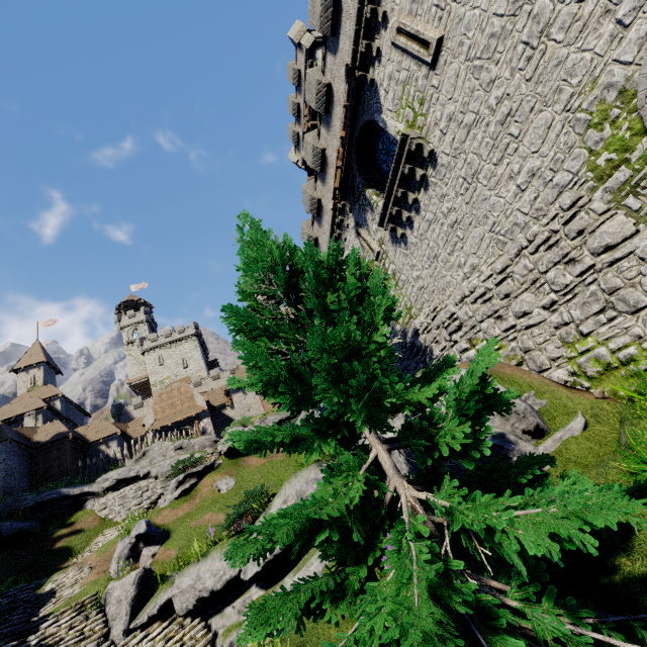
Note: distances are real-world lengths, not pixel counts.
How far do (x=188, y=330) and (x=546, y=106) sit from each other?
217 feet

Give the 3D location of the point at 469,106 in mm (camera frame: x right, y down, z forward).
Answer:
(4420, -6562, 9789)

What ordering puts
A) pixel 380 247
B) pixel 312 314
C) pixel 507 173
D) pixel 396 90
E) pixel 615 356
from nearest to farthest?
pixel 312 314
pixel 615 356
pixel 507 173
pixel 396 90
pixel 380 247

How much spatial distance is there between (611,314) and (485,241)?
432 cm

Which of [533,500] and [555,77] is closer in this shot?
[533,500]

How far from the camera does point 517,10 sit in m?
7.90

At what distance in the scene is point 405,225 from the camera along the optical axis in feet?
46.7

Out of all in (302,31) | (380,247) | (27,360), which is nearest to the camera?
(380,247)

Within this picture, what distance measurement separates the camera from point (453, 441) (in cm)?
349

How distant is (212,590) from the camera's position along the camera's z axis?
9461 mm

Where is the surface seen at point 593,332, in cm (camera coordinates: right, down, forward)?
(667, 21, 798)

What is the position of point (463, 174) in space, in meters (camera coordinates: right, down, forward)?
(4.65, -4.95, 10.73)

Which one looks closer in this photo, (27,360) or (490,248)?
(490,248)

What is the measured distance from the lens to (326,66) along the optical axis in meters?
15.2

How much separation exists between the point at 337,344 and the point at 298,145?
115ft

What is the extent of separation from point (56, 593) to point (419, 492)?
18.8 metres

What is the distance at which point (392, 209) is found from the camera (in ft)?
45.9

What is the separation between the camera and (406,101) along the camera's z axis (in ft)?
39.2

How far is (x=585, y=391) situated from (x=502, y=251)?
468 centimetres

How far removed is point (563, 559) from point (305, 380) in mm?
4288

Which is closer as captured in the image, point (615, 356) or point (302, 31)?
point (615, 356)

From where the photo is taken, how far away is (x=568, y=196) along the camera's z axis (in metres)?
8.12

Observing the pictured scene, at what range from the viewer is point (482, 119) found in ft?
31.3
